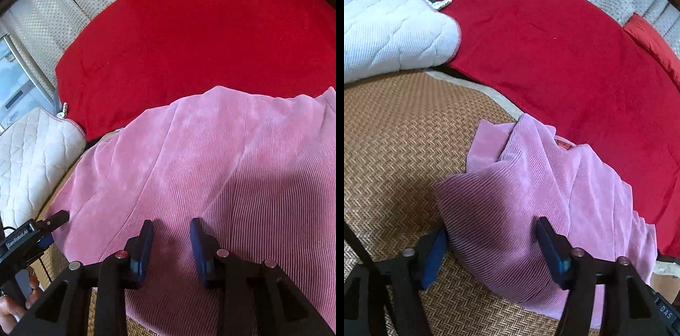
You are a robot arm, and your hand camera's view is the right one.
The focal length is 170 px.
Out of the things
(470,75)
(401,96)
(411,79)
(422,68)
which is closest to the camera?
(401,96)

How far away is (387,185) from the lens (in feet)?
0.35

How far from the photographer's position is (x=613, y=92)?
37.3 centimetres

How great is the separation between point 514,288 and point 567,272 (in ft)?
0.15

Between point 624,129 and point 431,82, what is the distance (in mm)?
476

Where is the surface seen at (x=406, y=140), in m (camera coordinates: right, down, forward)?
(-0.105, -0.029, 0.143)

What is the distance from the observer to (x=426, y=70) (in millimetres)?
292

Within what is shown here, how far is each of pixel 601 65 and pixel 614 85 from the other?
6.7 centimetres

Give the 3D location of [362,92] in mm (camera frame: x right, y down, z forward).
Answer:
(-207, -115, 148)

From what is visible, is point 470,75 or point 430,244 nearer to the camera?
point 430,244

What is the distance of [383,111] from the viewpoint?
0.15m

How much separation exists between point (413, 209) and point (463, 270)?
0.06 metres

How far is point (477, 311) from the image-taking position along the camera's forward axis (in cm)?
8.7

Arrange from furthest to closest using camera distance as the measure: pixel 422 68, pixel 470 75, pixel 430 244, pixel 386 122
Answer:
pixel 470 75 > pixel 422 68 > pixel 386 122 > pixel 430 244

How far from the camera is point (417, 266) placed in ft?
0.19

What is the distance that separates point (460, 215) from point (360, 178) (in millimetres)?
93

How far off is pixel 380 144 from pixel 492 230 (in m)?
0.13

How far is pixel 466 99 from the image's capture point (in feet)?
0.82

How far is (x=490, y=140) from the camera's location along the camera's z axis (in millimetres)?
182

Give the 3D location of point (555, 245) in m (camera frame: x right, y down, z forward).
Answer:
(0.025, 0.042, 0.084)

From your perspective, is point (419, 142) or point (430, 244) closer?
point (430, 244)

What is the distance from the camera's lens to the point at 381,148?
0.399 ft

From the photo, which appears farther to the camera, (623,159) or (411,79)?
(623,159)
